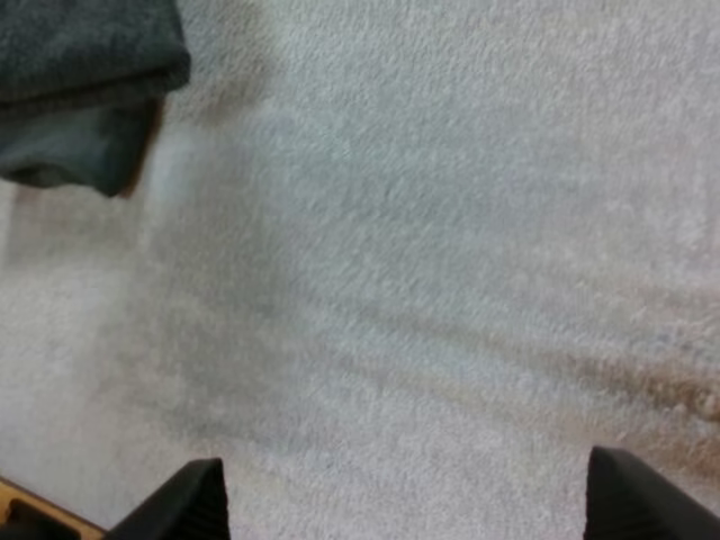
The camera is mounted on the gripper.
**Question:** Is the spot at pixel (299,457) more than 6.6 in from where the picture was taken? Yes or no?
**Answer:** Yes.

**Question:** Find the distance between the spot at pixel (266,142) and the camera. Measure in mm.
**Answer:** About 426 mm.

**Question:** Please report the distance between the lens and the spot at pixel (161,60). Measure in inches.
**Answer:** It's about 17.7 in away.

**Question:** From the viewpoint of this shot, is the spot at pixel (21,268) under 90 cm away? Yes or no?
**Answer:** Yes.

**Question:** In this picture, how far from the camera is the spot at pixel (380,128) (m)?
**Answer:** Looks like 0.385 m.

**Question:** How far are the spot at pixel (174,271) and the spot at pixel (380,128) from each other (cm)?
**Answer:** Just about 17.2 cm.

